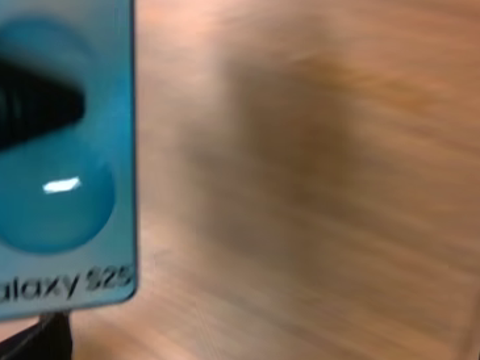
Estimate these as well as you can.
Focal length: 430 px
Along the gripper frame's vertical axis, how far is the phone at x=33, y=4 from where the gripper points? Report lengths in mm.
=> 67 millimeters up
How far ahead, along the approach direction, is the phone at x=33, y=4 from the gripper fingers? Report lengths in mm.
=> about 94 millimeters
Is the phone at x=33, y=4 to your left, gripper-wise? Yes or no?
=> yes
